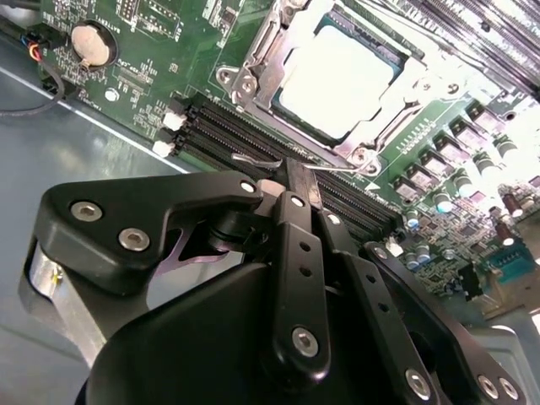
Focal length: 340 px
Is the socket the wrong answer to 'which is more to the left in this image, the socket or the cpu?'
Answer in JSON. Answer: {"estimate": "no"}
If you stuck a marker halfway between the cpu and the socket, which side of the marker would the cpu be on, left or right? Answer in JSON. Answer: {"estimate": "right"}
